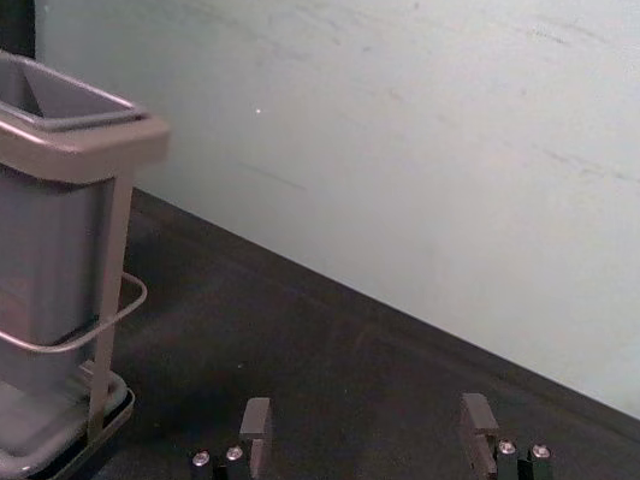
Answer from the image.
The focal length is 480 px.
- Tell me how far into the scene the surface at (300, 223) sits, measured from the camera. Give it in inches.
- 30.2 in
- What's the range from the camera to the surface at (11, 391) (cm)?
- 22.6 cm
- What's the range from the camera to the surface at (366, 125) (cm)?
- 67.5 cm
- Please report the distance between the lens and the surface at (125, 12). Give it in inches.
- 29.1 in
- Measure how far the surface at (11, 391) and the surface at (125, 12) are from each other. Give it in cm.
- 68.6 cm
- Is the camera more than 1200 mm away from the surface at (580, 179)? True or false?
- false
